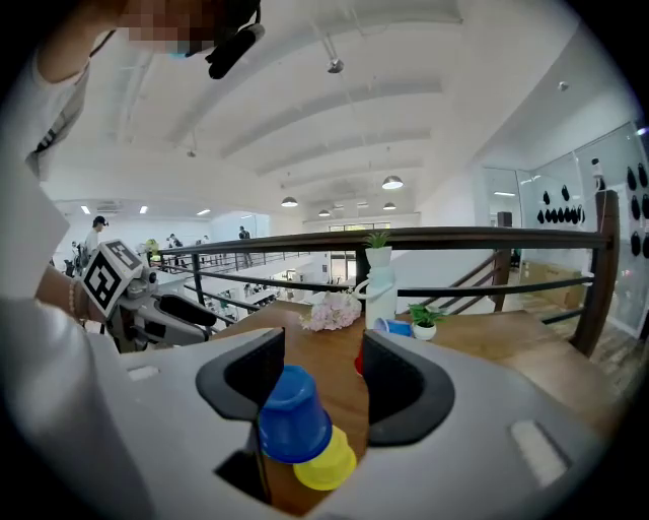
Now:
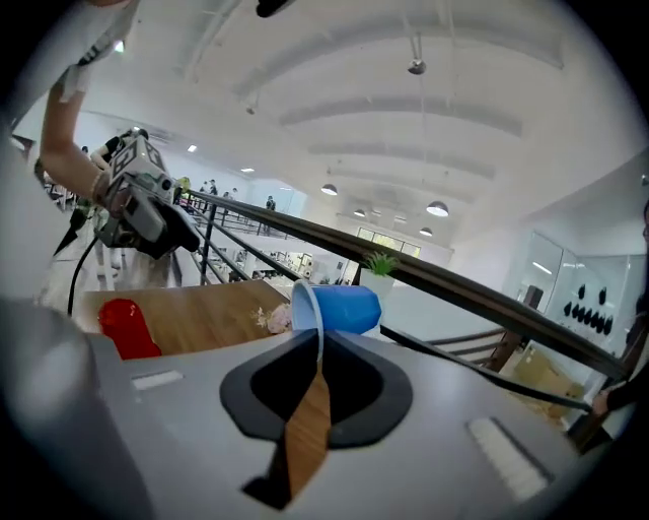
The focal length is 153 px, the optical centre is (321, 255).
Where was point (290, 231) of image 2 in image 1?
[284, 248]
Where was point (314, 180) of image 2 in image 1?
[271, 198]
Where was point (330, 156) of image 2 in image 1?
[278, 172]
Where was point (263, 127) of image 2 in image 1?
[206, 165]
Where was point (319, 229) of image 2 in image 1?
[312, 236]
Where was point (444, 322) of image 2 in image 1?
[438, 275]
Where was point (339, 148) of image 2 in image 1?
[284, 161]
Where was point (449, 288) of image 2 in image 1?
[429, 240]
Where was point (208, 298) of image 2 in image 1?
[246, 331]
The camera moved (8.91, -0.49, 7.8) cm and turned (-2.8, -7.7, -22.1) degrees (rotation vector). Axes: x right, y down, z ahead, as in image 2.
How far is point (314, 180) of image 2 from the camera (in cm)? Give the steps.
In image 1: (271, 198)
Lens distortion: small
Corrected for the turn = (271, 198) rotated by (2.8, 7.7, 22.1) degrees = (318, 180)
Parallax in x = 318 − 314 = 4 px, too small to triangulate
Depth by eye ≈ 529.2 cm
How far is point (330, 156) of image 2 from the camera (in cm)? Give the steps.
In image 1: (278, 172)
Lens distortion: too large to triangulate
Depth by eye ≈ 441.0 cm
